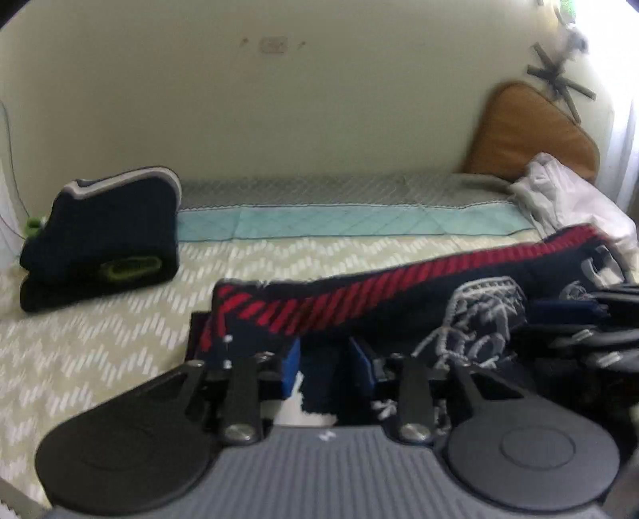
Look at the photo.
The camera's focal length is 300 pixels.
Comparing the folded dark garment at (104, 236) with the zigzag-patterned bedspread at (100, 335), the nearer to the camera is the zigzag-patterned bedspread.
The camera sees pixel (436, 187) at a depth of 16.2 in.
Relative to the camera, pixel (456, 99) sits at a depth of 14.5 in.
Between pixel (82, 346) and pixel (561, 223), the object deeper in the scene is pixel (561, 223).
The photo places pixel (233, 48) at a depth of 11.7 in.
Along the camera's viewing axis, pixel (230, 80) is 12.8 in out.
Looking through the camera, pixel (479, 283) is about 5.6 in away.
